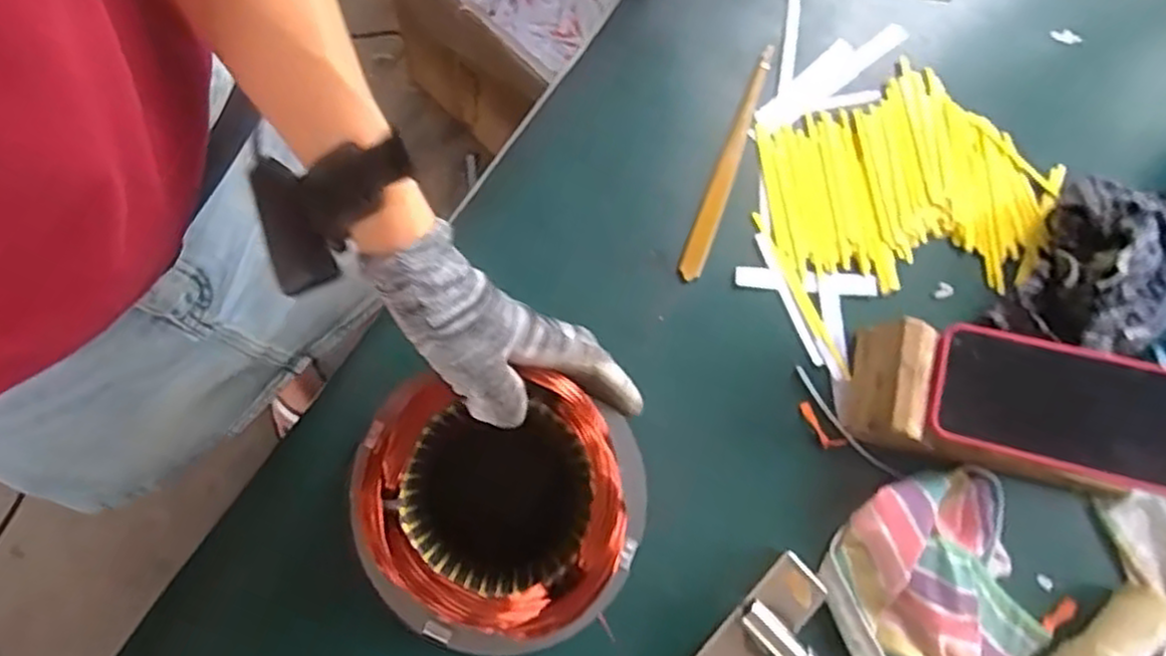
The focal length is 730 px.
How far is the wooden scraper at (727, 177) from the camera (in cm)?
59.0
